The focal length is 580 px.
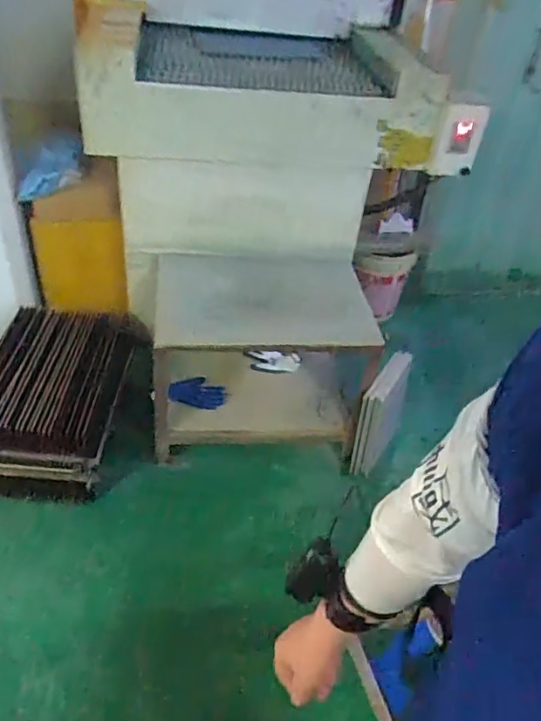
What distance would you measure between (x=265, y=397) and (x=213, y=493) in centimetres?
34.6

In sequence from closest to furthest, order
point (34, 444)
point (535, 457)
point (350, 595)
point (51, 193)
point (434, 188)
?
point (535, 457) < point (350, 595) < point (34, 444) < point (51, 193) < point (434, 188)

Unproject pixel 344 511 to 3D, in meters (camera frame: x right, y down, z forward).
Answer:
(0.233, 0.476, 1.823)

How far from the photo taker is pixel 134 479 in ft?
5.886

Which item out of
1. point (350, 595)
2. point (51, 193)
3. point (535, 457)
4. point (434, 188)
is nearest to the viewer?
point (535, 457)

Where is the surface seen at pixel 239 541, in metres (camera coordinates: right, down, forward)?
(-0.097, 0.568, 1.807)

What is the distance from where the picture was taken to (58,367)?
1.730 m

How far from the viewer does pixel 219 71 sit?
2046 millimetres

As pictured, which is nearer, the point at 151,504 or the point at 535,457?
the point at 535,457

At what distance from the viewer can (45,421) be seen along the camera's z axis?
171.0cm

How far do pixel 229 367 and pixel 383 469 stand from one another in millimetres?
613

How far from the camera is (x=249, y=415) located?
1788mm

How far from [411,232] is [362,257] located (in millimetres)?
225

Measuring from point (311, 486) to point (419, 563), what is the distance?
135.7 centimetres

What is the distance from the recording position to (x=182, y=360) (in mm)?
1787

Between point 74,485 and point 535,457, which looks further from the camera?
point 74,485

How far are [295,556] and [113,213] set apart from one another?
3.972ft

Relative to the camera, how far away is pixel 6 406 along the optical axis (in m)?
1.652

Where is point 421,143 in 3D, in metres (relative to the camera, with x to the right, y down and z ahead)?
(0.445, -0.641, 1.703)

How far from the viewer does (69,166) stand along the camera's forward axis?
1.650m

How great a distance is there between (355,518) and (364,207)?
3.293ft

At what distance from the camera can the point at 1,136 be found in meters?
1.692

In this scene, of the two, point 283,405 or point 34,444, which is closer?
point 34,444
